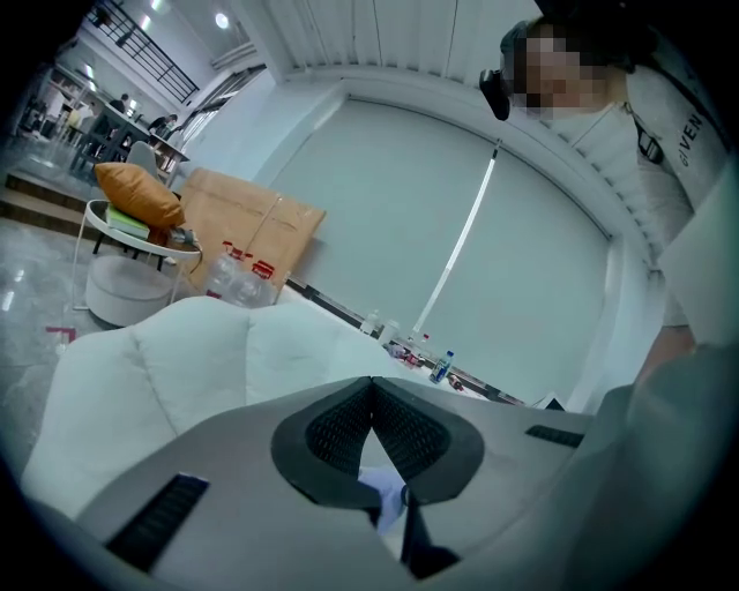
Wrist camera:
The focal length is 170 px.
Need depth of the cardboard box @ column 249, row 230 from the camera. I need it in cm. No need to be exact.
120 cm.
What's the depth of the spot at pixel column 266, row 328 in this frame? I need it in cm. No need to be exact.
41 cm.
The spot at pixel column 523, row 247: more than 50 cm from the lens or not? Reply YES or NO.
YES.
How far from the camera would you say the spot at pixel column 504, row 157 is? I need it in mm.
1306 mm.
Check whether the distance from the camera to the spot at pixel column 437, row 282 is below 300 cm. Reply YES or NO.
YES.
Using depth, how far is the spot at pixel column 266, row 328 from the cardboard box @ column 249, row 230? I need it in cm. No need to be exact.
122 cm.
